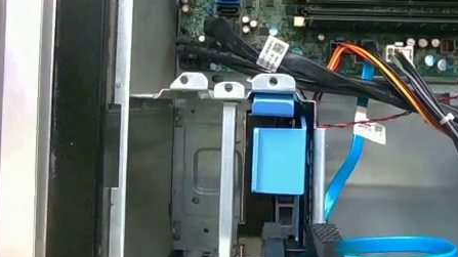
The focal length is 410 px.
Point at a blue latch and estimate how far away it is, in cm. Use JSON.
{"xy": [278, 147], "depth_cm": 16.3}
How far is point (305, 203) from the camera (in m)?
0.17
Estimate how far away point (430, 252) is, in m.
0.18
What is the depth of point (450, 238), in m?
0.31
